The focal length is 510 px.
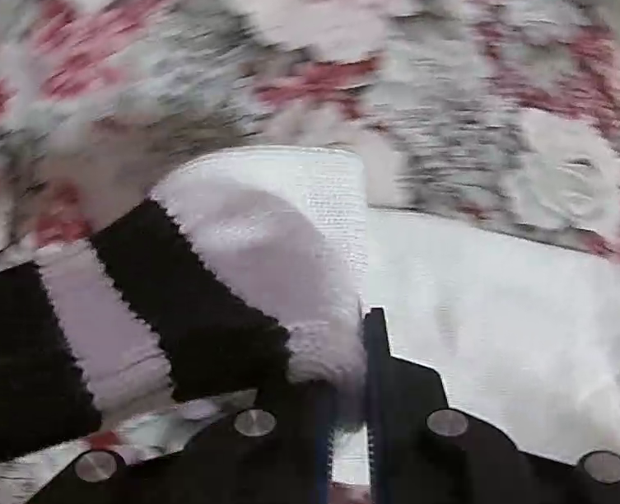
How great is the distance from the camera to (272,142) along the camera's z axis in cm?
24.4

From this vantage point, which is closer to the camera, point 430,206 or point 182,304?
point 182,304

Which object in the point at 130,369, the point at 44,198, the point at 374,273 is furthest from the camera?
the point at 374,273

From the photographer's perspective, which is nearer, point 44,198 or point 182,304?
point 182,304

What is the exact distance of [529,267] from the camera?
26.9cm

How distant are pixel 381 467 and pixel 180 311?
2.28 inches

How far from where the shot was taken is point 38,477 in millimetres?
167

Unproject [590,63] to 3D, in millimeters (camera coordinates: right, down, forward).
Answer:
(203, -133, 308)

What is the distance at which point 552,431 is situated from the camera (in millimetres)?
242

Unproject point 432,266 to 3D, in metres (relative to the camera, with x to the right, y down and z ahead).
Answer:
(0.061, 0.008, 0.250)

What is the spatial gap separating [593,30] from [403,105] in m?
0.187

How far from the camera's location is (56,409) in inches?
3.71

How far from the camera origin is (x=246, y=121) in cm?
24.1

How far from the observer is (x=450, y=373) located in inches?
9.43

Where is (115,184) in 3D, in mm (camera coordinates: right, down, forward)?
(-88, -29, 217)

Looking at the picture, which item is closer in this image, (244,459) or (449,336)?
(244,459)

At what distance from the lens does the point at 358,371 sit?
10.2cm

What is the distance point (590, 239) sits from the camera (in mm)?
293

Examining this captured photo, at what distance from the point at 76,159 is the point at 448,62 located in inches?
8.38

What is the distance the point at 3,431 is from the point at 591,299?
0.296 meters

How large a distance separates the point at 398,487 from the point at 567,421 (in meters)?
0.225

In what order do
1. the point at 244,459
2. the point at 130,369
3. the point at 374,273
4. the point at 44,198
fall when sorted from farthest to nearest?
the point at 374,273 → the point at 44,198 → the point at 130,369 → the point at 244,459
